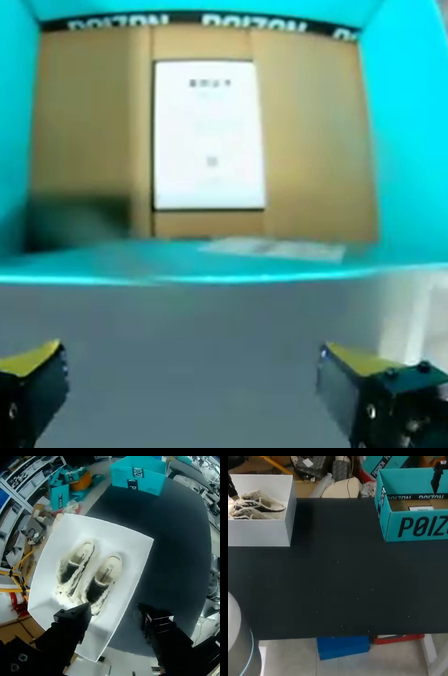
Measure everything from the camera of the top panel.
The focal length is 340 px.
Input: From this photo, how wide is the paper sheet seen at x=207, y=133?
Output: 11.3 cm
